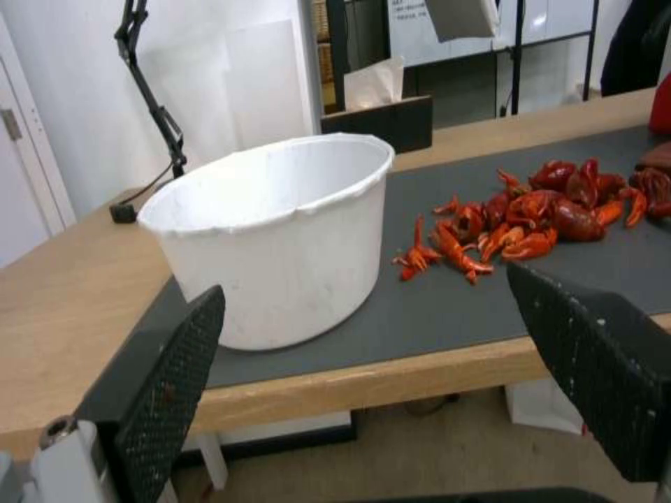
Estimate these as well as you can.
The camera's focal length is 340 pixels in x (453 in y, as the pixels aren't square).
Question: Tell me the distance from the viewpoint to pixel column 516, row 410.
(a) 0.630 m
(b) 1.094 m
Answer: b

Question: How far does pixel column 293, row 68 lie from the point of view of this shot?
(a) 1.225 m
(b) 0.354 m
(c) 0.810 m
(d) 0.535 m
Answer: c

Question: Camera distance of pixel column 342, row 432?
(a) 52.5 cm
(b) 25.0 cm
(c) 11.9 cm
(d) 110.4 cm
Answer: d

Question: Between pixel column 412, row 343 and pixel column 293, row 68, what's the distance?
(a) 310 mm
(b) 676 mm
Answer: b

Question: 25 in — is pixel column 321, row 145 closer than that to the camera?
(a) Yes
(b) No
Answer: a

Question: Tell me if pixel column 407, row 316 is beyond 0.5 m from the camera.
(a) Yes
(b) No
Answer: b

